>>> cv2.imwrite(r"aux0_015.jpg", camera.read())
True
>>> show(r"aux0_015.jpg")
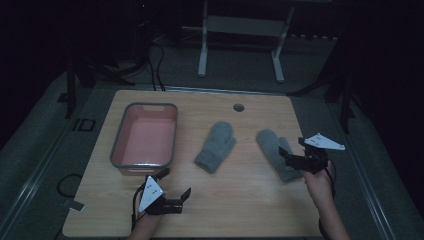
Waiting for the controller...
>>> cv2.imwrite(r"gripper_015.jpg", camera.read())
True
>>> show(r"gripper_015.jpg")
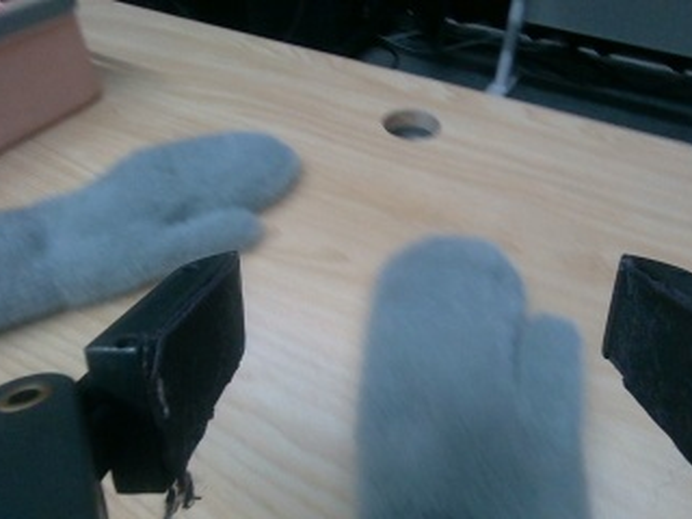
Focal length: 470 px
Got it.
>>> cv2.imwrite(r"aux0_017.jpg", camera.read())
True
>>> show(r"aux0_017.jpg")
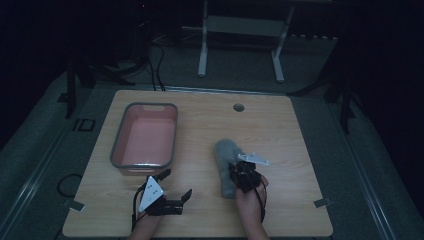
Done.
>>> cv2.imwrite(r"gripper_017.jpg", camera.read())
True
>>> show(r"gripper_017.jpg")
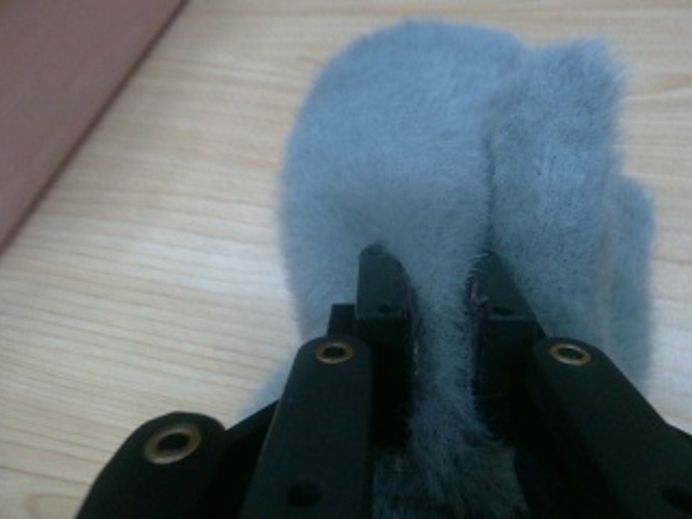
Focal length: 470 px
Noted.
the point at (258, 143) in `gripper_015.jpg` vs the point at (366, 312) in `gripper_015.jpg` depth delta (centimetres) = 6.9
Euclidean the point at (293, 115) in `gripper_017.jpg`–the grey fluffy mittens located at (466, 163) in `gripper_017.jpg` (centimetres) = 14.9
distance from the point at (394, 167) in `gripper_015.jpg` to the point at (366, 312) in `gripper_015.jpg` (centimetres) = 14.0
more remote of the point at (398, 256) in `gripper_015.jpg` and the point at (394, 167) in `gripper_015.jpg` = point at (394, 167) in `gripper_015.jpg`
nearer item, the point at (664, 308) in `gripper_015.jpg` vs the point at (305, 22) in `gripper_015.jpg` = point at (664, 308) in `gripper_015.jpg`
